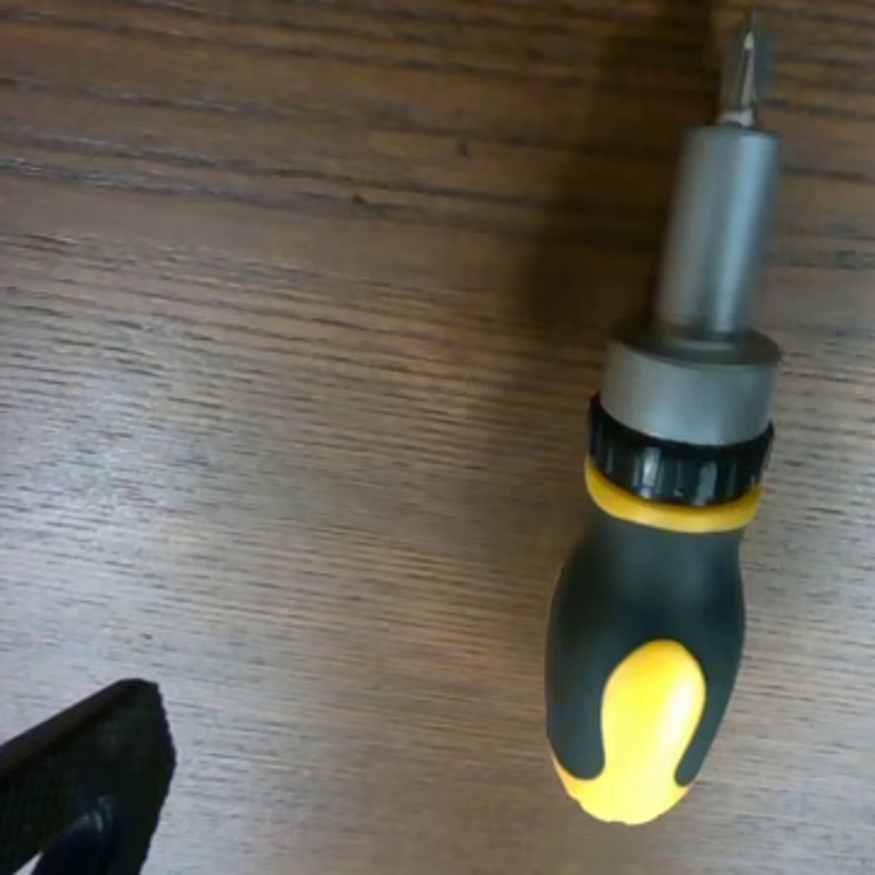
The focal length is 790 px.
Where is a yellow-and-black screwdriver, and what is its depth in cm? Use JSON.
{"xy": [645, 645], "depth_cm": 10.7}
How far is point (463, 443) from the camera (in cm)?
12.6
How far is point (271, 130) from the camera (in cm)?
10.2
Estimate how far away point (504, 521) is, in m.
0.13
